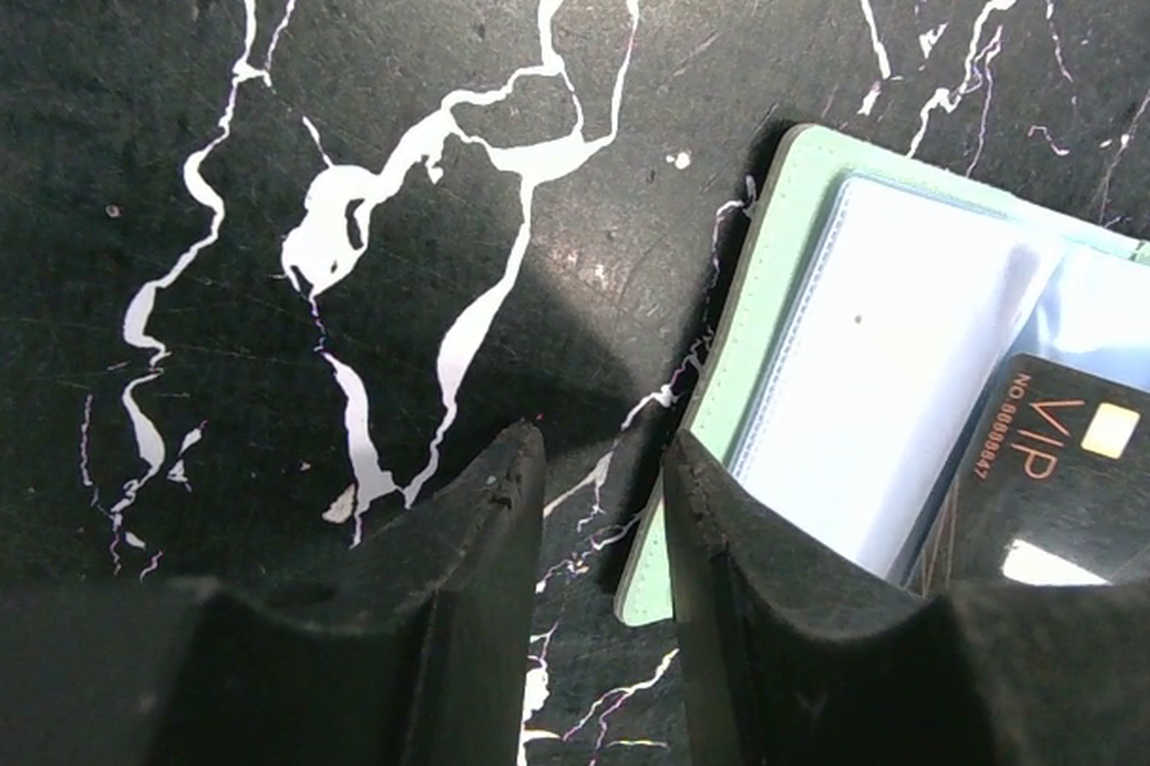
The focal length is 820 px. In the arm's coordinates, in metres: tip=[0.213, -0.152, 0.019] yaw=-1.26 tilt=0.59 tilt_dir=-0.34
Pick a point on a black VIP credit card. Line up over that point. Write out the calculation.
Black VIP credit card: pixel (1097, 465)
Spot straight below the gripper: (588, 428)
Offset right in the image ≈ 0.109 m
Offset up in the image ≈ -0.018 m
Image right, in the arm's axes = (cos(yaw), sin(yaw)) = (cos(-1.26), sin(-1.26)) = (0.306, -0.952)
Image up, in the arm's axes = (-sin(yaw), cos(yaw)) = (0.952, 0.306)
Move = offset right × image right + offset up × image up = 0.109 × (0.306, -0.952) + (-0.018) × (0.952, 0.306) = (0.016, -0.109) m
Target = tip + move = (0.213, -0.152) + (0.016, -0.109) = (0.229, -0.261) m
Length of the move = √(0.016² + (-0.109)²) = 0.110 m
Lined up before the move (within 0.02 m)? 0.110 ≥ 0.02, so no
